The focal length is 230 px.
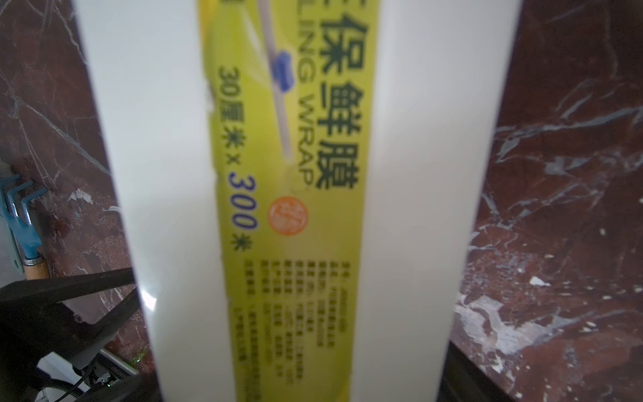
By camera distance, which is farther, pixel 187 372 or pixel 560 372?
pixel 560 372

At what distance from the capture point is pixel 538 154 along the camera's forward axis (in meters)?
0.115

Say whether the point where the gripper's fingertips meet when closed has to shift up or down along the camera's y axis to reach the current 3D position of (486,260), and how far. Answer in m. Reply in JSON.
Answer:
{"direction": "up", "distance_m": 0.018}

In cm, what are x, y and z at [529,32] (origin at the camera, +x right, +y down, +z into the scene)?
(10.2, -7.4, 10.7)

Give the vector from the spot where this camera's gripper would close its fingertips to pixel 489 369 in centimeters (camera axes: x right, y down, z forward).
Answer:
(11.4, 5.2, 5.2)

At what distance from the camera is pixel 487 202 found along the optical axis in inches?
5.03

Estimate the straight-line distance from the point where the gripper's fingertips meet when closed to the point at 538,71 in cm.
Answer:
15.4

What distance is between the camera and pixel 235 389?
0.188ft

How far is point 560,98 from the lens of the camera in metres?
0.108

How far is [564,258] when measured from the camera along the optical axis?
12.1 centimetres

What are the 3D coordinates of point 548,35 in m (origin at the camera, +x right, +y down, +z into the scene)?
(0.109, -0.072, 0.105)

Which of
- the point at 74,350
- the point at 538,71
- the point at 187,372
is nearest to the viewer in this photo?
the point at 187,372

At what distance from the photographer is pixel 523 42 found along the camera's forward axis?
4.26 inches

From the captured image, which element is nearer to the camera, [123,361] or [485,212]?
[485,212]

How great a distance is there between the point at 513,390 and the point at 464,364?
0.138 metres

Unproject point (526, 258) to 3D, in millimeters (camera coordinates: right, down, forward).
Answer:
(120, 30, 127)

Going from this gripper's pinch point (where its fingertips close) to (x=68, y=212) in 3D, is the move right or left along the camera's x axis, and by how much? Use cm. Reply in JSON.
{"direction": "left", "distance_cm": 32.6}

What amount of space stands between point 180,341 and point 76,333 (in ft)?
0.566

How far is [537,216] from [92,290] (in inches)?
10.80

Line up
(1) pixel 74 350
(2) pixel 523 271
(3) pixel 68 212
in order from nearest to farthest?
1. (2) pixel 523 271
2. (1) pixel 74 350
3. (3) pixel 68 212

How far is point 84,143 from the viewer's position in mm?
253

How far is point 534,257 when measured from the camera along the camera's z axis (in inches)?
4.94

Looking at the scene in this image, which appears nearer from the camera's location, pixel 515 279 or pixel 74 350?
pixel 515 279

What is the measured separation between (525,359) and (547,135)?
0.124m

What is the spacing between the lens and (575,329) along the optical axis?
126mm

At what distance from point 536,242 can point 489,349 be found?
0.071 metres

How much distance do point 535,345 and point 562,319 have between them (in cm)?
2.1
